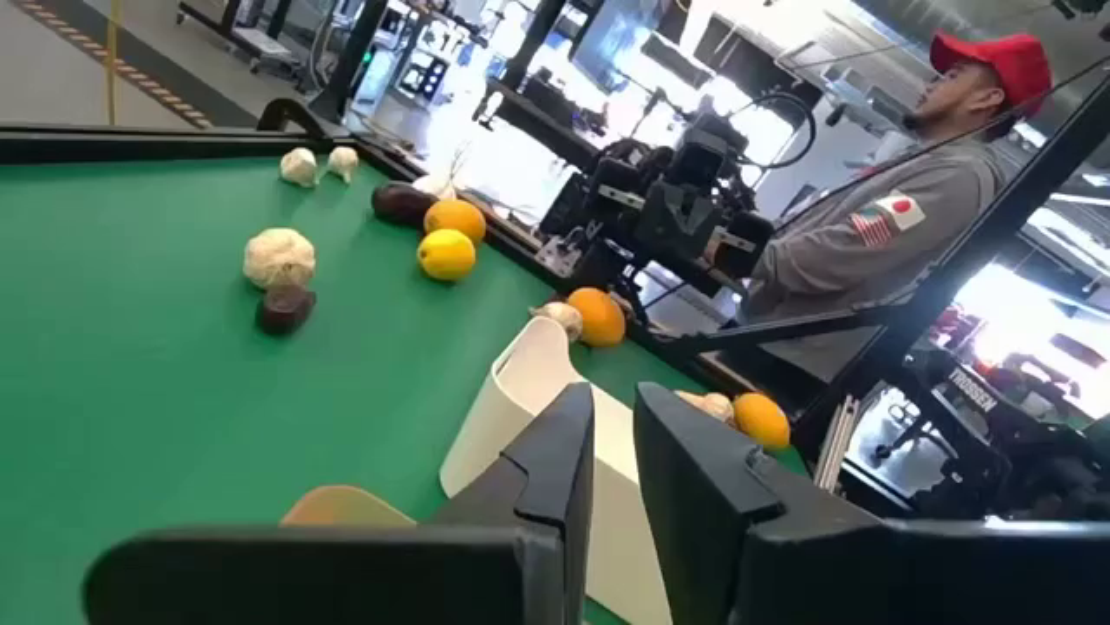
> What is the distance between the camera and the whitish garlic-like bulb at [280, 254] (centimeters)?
37.3 cm.
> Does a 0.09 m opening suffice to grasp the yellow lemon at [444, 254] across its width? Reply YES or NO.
YES.
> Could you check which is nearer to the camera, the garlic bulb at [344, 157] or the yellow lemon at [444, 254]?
The yellow lemon.
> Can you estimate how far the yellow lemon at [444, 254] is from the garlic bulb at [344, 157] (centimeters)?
19.8 cm.
